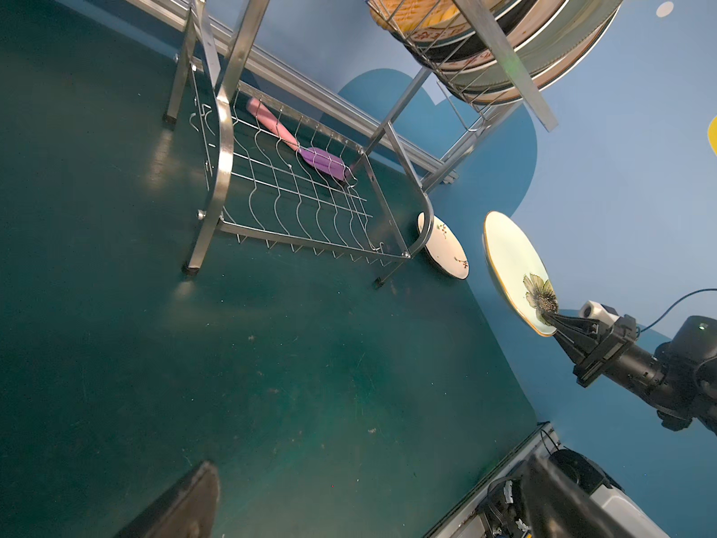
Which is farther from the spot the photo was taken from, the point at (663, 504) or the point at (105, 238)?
the point at (663, 504)
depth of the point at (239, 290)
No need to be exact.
approximately 14 inches
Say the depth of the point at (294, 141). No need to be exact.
approximately 23 inches
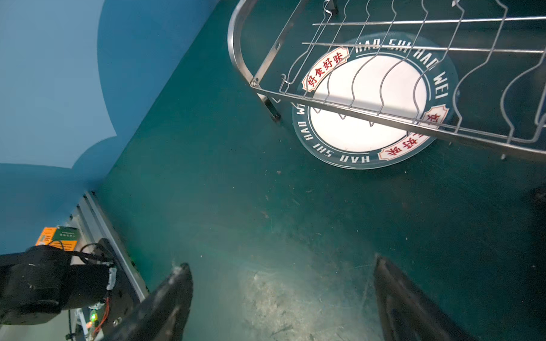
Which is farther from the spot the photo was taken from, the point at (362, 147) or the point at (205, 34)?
the point at (205, 34)
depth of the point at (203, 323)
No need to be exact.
approximately 11 inches
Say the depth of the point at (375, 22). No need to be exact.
approximately 12 inches
